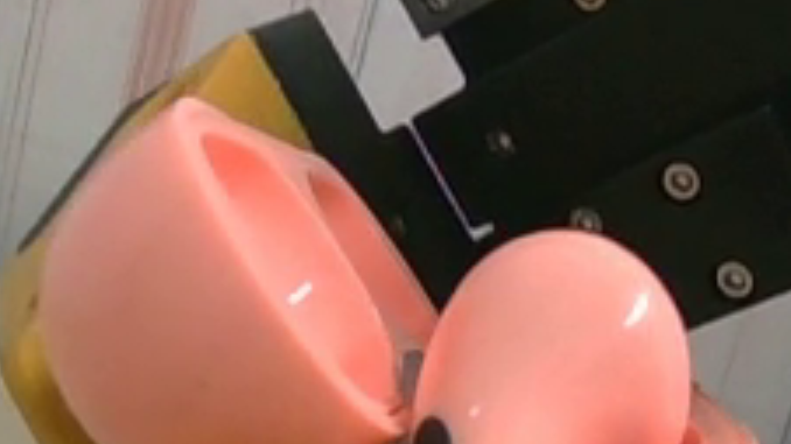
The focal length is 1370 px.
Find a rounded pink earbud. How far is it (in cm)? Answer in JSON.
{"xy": [558, 368], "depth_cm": 7.0}
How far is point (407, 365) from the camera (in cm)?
8.2
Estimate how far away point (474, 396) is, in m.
0.069
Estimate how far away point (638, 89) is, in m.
0.181
